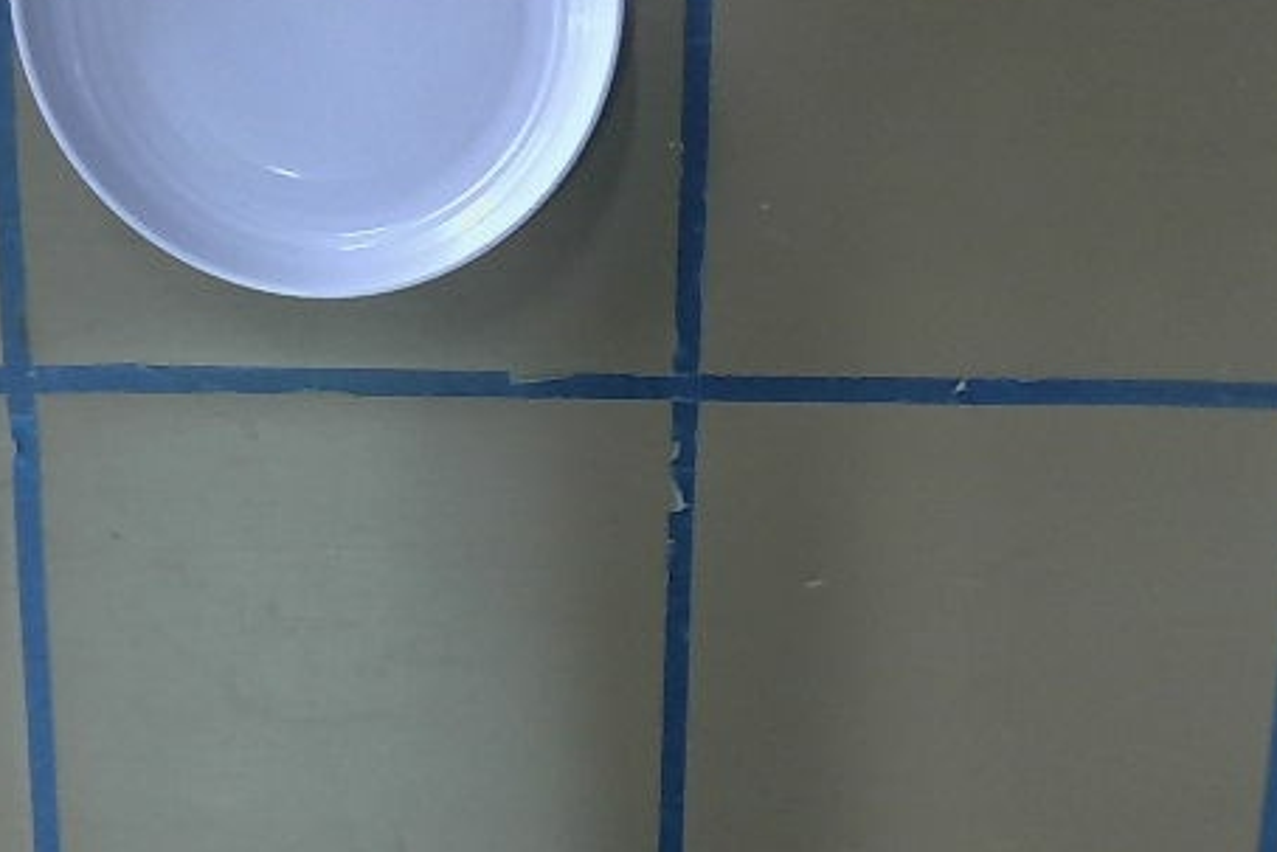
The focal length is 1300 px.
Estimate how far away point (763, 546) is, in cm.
49.4
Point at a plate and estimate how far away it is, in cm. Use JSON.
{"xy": [322, 46], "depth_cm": 45.3}
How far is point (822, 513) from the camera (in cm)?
49.2
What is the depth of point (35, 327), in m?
0.471
